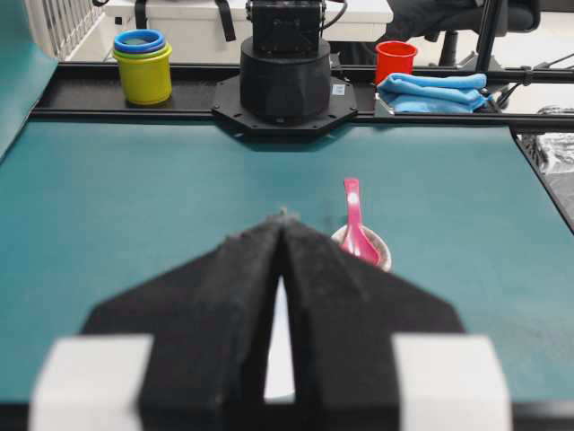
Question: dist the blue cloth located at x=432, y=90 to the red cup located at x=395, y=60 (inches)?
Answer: Roughly 3.1 in.

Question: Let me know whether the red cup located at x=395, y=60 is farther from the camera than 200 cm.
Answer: no

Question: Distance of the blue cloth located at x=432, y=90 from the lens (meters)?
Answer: Roughly 0.821 m.

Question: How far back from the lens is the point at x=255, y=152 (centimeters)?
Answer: I'd say 68.6 cm.

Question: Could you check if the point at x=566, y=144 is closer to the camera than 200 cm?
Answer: yes

